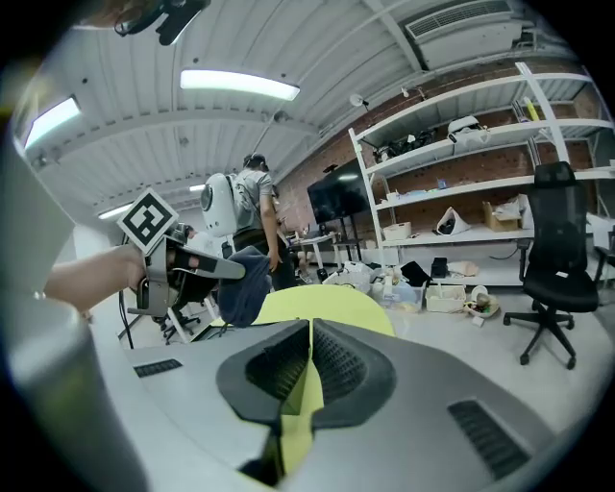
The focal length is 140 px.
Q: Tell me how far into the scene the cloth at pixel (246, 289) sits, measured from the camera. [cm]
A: Roughly 22.9 cm.
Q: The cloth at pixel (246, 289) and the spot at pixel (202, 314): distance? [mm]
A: Roughly 3113 mm.
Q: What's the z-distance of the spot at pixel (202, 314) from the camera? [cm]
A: Roughly 231.4 cm.
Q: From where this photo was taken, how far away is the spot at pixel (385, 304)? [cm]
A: Roughly 140.2 cm.
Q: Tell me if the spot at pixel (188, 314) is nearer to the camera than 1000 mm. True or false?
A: False.
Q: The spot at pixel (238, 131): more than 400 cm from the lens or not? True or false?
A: False.
